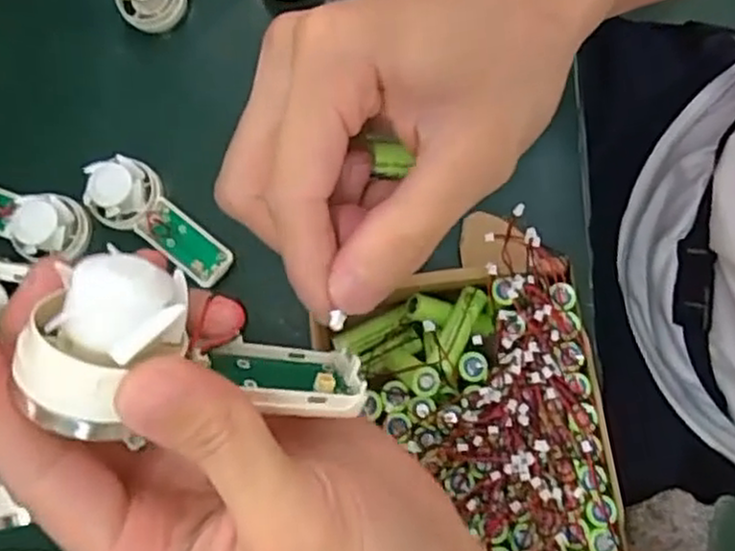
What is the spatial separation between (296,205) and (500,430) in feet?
0.644

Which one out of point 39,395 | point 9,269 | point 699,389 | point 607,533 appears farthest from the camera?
point 699,389

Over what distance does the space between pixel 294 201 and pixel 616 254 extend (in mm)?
422

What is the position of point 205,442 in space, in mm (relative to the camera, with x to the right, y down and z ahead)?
(-38, 39, 179)

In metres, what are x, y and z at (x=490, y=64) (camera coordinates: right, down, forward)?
(0.034, -0.058, 0.192)

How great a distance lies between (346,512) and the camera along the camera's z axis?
0.620 ft

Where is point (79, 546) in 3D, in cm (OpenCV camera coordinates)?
(-6.9, 6.4, 18.6)

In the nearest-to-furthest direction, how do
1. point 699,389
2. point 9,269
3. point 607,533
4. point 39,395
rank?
1. point 39,395
2. point 607,533
3. point 9,269
4. point 699,389

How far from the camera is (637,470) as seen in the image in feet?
1.737

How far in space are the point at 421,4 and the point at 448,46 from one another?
1.7cm

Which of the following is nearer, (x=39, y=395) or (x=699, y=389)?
(x=39, y=395)

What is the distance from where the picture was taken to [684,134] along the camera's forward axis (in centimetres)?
52.2

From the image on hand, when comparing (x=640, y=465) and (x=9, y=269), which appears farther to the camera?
(x=640, y=465)

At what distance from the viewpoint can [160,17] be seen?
43.7 cm

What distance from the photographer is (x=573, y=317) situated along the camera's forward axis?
0.362 m

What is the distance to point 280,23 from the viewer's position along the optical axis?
0.657 ft

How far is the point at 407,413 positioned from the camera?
0.358 meters

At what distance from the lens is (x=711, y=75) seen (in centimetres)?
52.6

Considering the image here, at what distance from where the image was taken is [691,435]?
0.533 meters

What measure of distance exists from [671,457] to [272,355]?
41.2 cm

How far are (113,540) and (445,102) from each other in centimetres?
13.9

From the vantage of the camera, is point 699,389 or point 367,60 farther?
point 699,389

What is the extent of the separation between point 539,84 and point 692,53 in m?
0.387
